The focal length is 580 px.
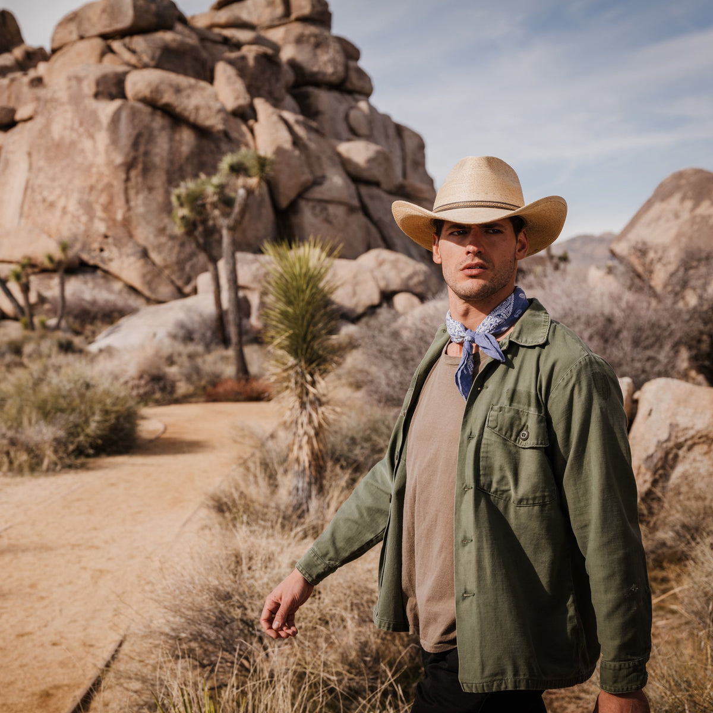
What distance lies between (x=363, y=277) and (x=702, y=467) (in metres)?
17.1

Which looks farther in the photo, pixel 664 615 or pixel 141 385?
pixel 141 385

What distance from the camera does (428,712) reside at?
169 cm

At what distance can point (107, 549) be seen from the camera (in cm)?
514

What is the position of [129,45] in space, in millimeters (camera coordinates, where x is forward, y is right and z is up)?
(25922, -10220, 13987)

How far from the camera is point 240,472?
6.65 meters

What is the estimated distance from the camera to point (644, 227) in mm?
11219

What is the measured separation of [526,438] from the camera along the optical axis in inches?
61.4

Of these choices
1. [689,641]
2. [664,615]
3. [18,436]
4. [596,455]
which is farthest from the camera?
[18,436]

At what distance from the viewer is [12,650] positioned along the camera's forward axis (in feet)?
11.6

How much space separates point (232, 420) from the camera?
10.5 meters

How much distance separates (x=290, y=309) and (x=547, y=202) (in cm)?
380

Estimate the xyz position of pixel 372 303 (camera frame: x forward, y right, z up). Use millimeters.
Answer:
(20734, 566, 1891)

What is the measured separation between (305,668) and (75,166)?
25.1 metres

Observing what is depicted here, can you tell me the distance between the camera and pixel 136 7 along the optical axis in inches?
1017

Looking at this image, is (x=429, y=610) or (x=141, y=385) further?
(x=141, y=385)

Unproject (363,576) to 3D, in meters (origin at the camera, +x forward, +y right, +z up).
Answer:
(3.88, 0.05, -1.48)

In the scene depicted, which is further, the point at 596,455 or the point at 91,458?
the point at 91,458

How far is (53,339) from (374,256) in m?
11.5

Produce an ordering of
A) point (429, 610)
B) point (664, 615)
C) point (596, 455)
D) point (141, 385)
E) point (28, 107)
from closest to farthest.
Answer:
point (596, 455) < point (429, 610) < point (664, 615) < point (141, 385) < point (28, 107)

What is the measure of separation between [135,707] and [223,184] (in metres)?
16.0

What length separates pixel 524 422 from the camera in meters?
1.57

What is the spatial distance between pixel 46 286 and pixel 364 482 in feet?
79.6
